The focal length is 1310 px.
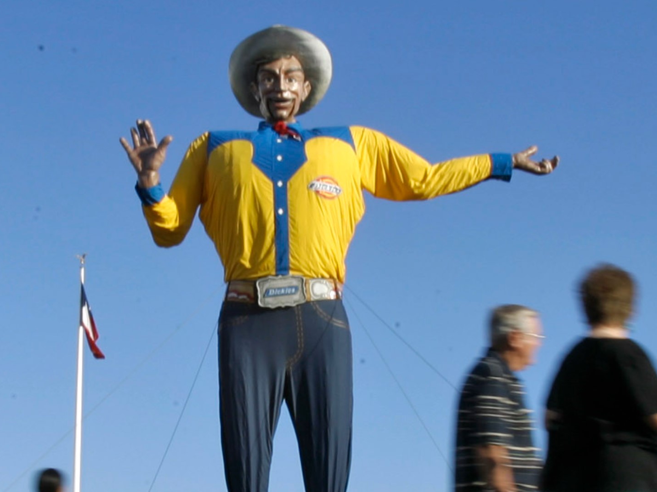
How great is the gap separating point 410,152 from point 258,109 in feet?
3.10

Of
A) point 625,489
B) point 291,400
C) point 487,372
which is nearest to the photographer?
point 625,489

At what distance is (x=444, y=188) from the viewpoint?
7.38 meters

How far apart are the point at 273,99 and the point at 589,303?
2885 millimetres

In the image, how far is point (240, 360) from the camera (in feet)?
22.2

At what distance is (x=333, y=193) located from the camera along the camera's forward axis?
23.2ft

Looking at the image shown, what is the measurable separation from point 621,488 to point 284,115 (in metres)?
3.36

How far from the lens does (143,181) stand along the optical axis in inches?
265

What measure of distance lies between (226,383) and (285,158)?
1274mm

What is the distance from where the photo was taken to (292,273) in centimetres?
685

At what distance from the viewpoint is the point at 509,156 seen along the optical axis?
7.29m

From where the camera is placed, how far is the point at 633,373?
481 cm

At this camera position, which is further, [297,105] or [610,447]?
[297,105]

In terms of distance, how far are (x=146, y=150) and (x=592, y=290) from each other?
2683mm

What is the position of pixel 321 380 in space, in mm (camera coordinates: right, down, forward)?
(-37, 694, 6775)

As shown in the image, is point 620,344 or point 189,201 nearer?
point 620,344

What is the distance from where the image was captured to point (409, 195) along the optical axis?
293 inches

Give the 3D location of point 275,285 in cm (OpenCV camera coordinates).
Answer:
(-28, 21, 680)

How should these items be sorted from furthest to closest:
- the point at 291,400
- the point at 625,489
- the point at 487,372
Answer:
1. the point at 291,400
2. the point at 487,372
3. the point at 625,489

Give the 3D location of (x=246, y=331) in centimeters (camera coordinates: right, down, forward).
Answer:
(-42, 45, 680)

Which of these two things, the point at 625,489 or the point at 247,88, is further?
the point at 247,88

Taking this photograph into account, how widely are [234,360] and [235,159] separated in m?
1.13

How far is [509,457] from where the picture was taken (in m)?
5.69
